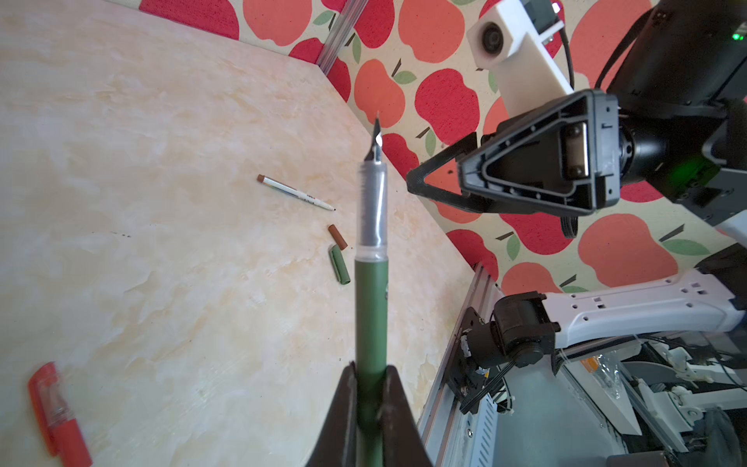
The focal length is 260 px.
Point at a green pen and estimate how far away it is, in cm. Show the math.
Pixel: (372, 261)
Edge pixels: (355, 292), (387, 292)
Apparent size = 387 - 355 = 32 px
Real size ≈ 1.1 cm
Distance from the camera = focal length × real size / apparent size = 260 × 1.1 / 32 = 8.9 cm
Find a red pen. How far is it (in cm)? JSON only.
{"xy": [68, 430], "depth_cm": 16.4}
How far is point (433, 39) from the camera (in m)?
0.66
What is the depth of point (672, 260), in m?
0.54
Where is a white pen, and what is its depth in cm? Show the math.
Pixel: (263, 179)
Edge pixels: (257, 176), (335, 209)
Apparent size = √((335 - 257)² + (209 - 176)²) = 85 px
Real size ≈ 13.1 cm
Distance from the camera = focal length × real size / apparent size = 260 × 13.1 / 85 = 40.1 cm
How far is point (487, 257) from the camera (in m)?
0.73
